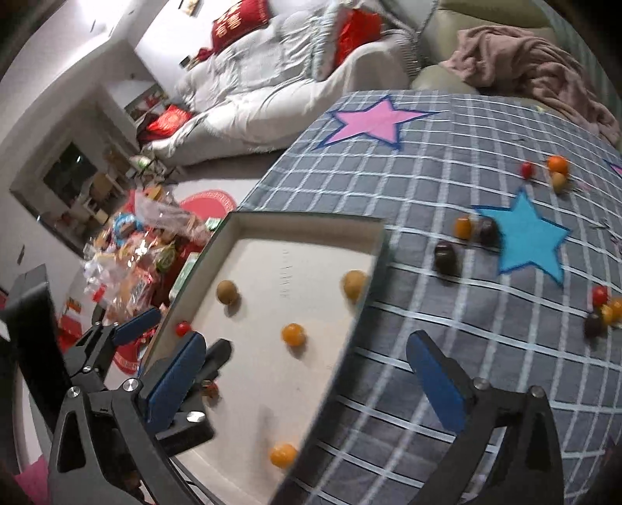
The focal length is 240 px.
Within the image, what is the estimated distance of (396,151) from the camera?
30.0cm

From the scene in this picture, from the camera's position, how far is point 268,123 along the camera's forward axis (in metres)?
1.102

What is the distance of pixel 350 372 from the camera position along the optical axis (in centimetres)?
17.8

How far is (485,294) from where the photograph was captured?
0.161m

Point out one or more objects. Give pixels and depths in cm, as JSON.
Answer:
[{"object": "orange fruit", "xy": [294, 334], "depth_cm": 19.6}]

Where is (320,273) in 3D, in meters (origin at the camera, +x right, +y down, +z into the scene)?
(0.015, 0.008, 0.239)

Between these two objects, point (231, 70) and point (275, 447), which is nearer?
point (275, 447)

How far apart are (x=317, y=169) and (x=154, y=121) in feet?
8.455

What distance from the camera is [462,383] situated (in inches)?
2.53

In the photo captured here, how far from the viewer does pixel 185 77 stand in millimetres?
1747

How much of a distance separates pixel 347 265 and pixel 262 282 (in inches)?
3.75

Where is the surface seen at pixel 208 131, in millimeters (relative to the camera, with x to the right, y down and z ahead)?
(-691, -952, 1409)

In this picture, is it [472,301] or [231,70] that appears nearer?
[472,301]

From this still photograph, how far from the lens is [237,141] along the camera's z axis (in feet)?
4.447

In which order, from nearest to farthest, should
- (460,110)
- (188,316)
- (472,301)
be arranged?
(472,301)
(188,316)
(460,110)

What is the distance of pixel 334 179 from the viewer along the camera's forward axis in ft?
1.037

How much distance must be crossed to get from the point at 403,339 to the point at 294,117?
3.686ft

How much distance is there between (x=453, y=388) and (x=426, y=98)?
531 mm
